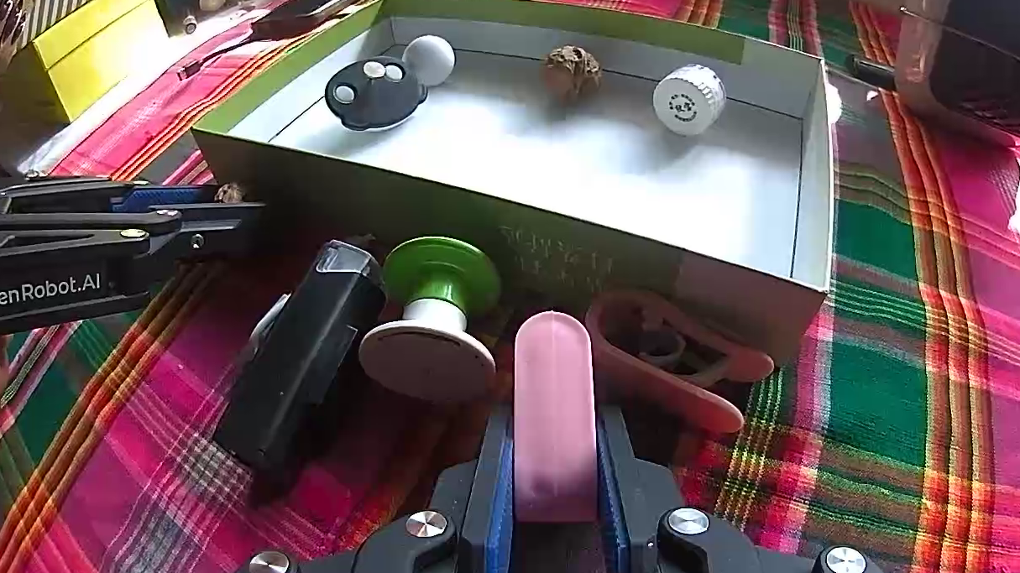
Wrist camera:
the pink case at x=554, y=377 breadth:
1.7 centimeters
camera depth of the pink case at x=554, y=377:
11.4 centimeters
viewer distance to the pink clip at x=666, y=327:
13.0 centimeters
